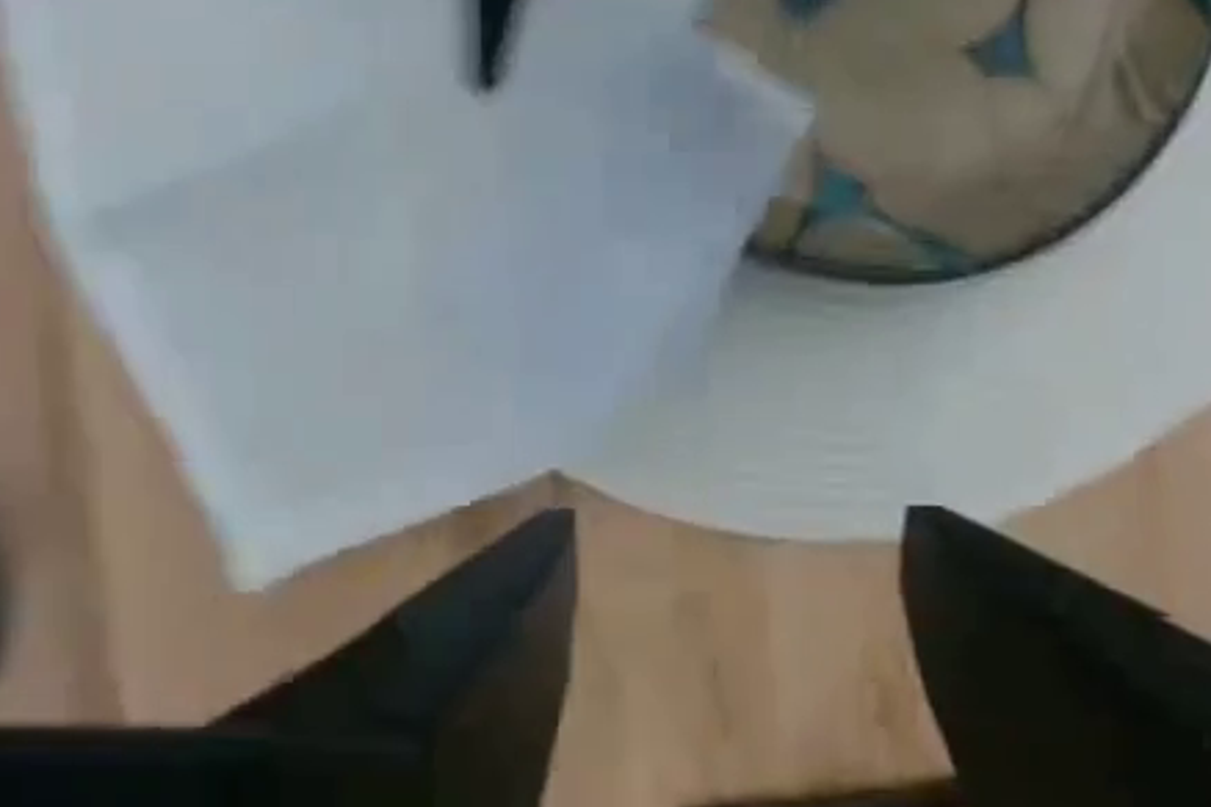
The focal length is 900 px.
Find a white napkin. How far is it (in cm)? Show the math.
Location: (399, 263)
Endpoints: (58, 249), (773, 86)
Apparent size = √((773 - 58)² + (249 - 86)²) = 733 px
Actual size ≈ 19.5 cm
Depth = focal length × actual size / apparent size = 900 × 19.5 / 733 = 23.9 cm
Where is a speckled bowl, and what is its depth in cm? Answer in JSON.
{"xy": [988, 15], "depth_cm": 26.2}
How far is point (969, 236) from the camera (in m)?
0.252
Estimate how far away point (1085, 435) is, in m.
0.279
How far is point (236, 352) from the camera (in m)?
0.238
